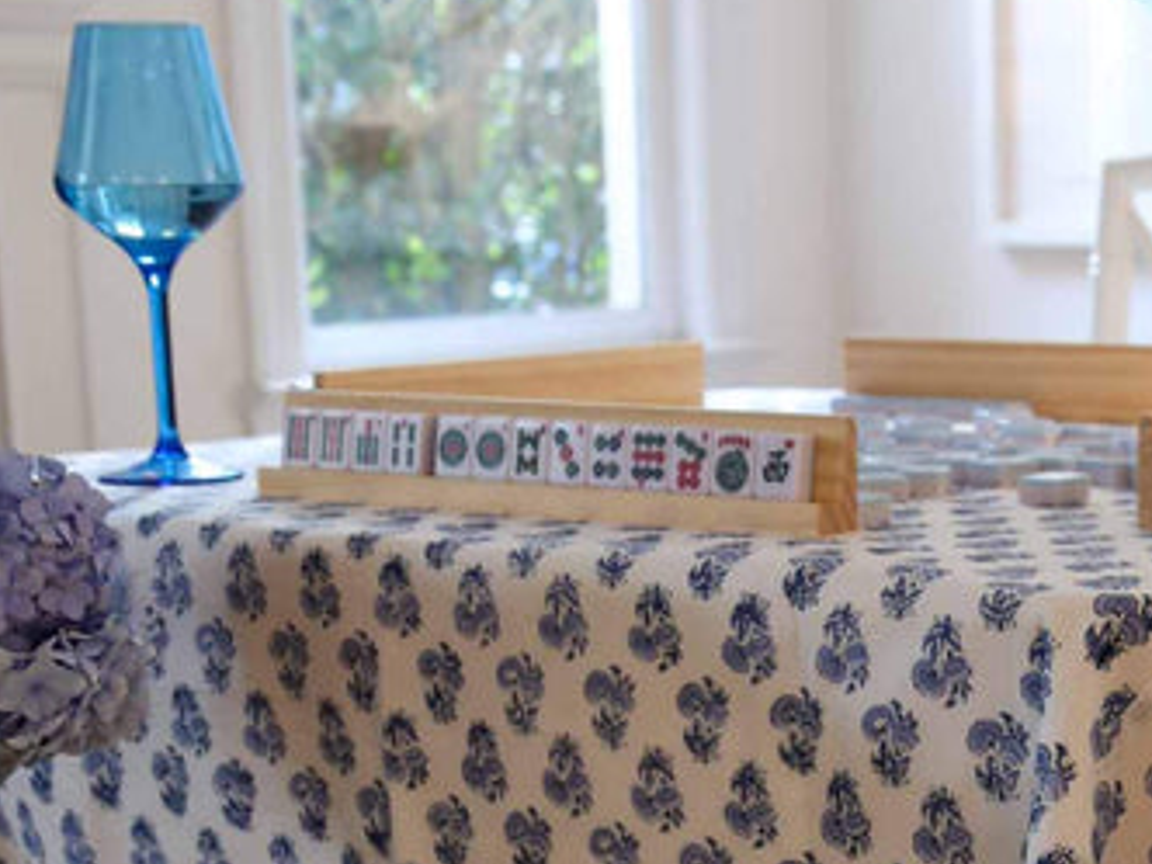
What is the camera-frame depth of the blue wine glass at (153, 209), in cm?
155.9
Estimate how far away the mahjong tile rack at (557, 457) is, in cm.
131.0
